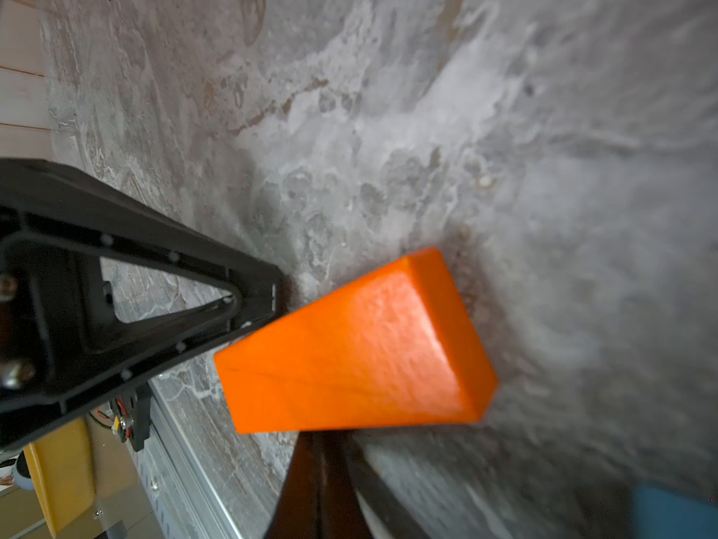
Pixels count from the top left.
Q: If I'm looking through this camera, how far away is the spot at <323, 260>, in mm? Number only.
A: 85
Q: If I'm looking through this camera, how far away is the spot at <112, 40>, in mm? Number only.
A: 150
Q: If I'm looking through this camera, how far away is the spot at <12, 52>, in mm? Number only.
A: 300
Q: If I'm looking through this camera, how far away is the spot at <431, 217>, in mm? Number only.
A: 66
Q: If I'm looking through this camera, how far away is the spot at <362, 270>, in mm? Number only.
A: 78
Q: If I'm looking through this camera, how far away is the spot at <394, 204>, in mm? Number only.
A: 70
